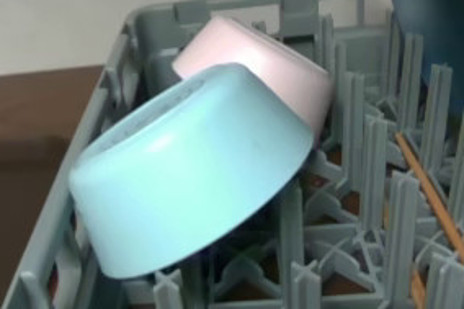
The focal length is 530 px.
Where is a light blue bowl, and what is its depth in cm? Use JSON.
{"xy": [182, 170], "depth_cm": 20.5}
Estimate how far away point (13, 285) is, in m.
0.200
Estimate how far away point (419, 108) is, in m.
0.404
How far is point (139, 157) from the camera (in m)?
0.208
